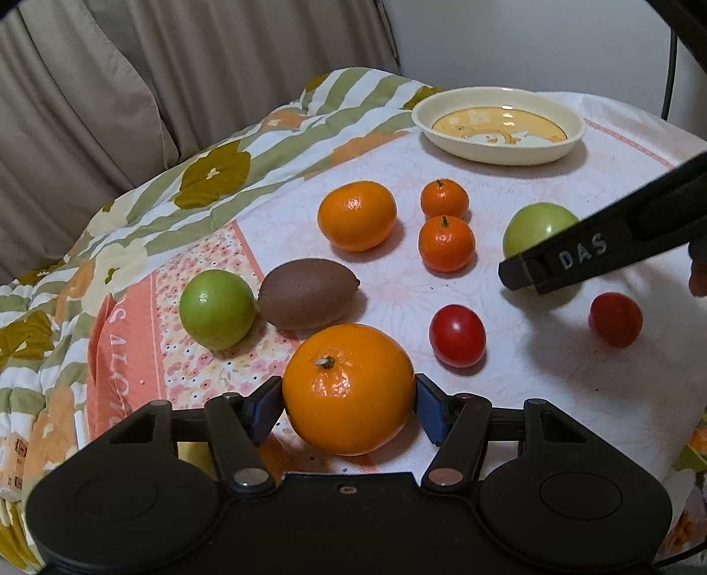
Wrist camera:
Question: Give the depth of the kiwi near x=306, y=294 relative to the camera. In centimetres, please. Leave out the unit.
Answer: 19.5

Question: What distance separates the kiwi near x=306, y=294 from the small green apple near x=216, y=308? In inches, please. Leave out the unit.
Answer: 2.3

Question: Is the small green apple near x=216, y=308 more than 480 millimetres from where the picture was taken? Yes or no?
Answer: no

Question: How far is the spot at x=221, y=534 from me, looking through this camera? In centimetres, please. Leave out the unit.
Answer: 4.4

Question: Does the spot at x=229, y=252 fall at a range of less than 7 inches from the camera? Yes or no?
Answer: no

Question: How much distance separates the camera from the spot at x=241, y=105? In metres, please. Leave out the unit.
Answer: 1.116

